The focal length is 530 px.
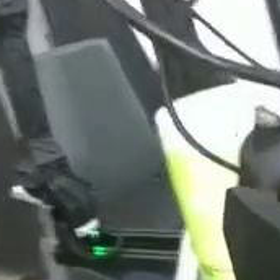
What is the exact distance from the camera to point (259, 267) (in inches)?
3.75

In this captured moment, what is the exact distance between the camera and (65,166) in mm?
723

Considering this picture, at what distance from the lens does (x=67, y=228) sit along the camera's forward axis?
2.427 ft

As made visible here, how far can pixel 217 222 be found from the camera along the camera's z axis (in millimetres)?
457

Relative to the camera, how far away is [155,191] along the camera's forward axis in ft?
5.886

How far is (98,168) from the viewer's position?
1692mm

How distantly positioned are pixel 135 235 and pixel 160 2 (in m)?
0.335

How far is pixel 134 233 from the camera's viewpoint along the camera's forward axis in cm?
75.1

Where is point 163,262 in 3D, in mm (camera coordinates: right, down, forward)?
(26, 148, 657)

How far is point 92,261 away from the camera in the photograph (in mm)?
732

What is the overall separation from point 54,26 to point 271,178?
2295mm

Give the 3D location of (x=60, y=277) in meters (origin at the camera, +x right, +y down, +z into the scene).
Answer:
(-0.241, 0.411, 1.584)

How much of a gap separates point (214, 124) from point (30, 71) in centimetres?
33.9

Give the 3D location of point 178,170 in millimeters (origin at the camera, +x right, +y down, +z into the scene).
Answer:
(31, 25, 465)

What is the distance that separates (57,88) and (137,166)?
370 millimetres

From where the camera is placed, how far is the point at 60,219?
739 mm
